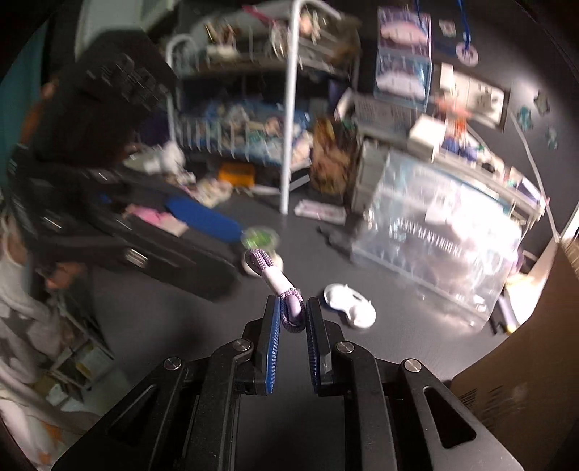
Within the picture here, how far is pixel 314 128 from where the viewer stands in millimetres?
344

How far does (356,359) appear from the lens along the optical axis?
68mm

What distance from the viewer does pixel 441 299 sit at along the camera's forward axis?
0.749 ft

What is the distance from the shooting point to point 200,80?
0.415 meters

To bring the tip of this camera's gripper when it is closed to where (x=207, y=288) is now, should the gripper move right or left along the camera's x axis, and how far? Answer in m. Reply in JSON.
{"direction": "left", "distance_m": 0.032}

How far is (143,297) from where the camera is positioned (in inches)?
8.63

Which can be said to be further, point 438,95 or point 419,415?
point 438,95

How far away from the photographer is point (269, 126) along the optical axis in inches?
13.46

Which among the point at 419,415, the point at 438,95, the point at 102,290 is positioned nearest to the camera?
the point at 419,415

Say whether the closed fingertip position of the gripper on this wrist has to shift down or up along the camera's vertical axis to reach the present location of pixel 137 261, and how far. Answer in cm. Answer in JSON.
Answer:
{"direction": "up", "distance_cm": 3.2}

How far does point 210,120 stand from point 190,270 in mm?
441

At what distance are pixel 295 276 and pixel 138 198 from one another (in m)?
0.189

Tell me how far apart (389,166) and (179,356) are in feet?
1.072

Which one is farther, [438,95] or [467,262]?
[438,95]

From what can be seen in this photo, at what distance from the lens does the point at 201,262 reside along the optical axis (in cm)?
7.2

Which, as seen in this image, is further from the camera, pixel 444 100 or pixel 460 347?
pixel 444 100

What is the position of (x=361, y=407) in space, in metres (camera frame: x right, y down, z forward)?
(0.020, 0.044, 0.047)

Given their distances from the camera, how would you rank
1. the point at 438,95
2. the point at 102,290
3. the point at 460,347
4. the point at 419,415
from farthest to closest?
the point at 438,95, the point at 102,290, the point at 460,347, the point at 419,415

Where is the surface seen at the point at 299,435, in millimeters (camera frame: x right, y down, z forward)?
(9, 149, 130)

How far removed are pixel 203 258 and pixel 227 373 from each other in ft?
0.129

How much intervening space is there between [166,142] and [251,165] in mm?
248

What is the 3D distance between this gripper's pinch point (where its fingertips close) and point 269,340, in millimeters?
50

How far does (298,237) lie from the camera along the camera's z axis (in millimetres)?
318

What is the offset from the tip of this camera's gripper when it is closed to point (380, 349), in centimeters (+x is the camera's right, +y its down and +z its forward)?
(8.9, 6.5, 6.1)

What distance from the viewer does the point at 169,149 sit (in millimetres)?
343

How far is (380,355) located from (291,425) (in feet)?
0.349

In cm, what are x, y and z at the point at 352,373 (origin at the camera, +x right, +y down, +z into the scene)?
(2.1, 4.1, 6.2)
